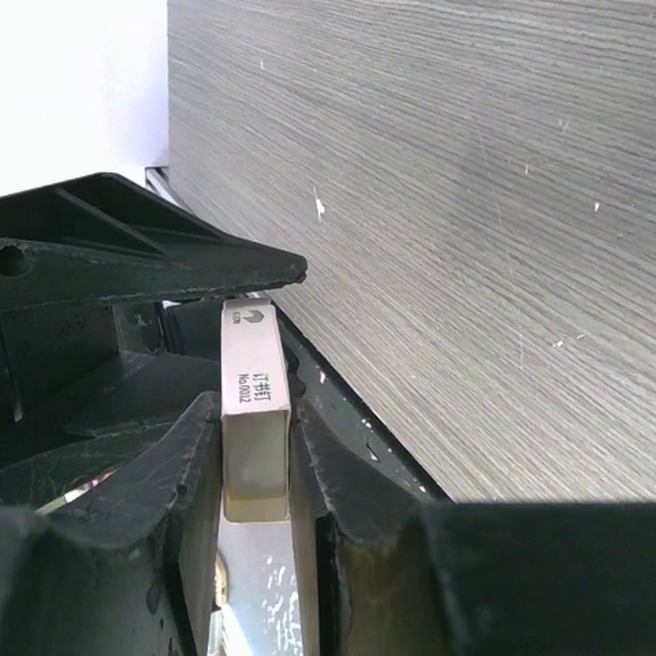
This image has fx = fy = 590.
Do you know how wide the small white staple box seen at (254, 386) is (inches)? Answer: About 0.6 in across.
